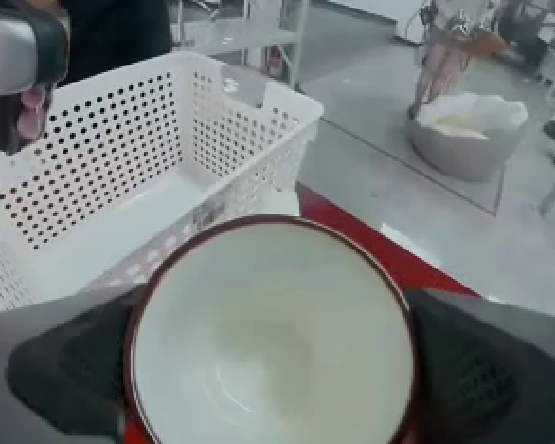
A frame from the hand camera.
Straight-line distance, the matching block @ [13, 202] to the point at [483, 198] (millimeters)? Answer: no matching block in this image
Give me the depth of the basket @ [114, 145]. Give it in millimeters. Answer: 351
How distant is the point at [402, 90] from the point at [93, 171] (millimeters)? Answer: 3283
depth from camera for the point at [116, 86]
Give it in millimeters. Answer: 310
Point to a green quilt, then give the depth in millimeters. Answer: no green quilt in this image
